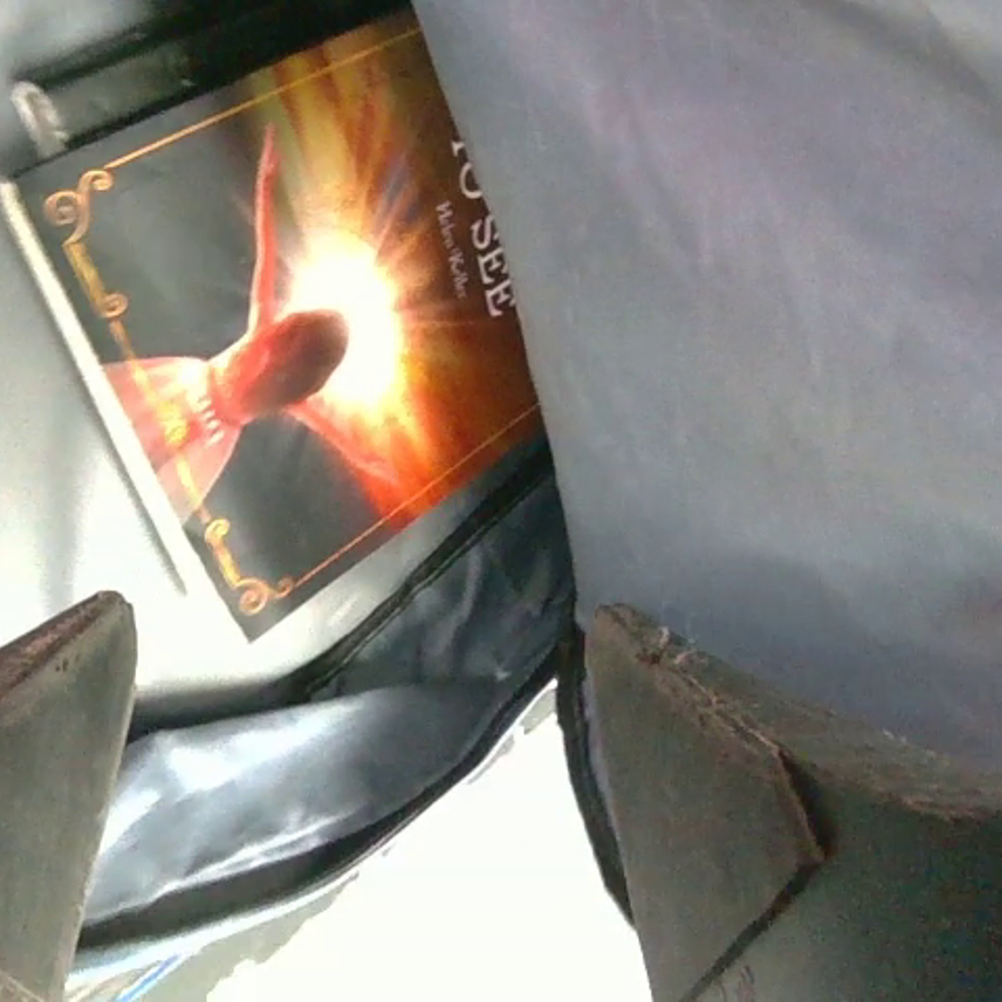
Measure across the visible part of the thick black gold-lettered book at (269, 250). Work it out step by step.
True size ~ 14.7 cm
Edge pixels: (202, 96), (395, 536)
Size in pixels = sqrt((395 - 202)**2 + (536 - 96)**2) = 480 px
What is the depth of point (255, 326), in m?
0.253
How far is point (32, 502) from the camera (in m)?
0.245
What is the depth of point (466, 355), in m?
0.303
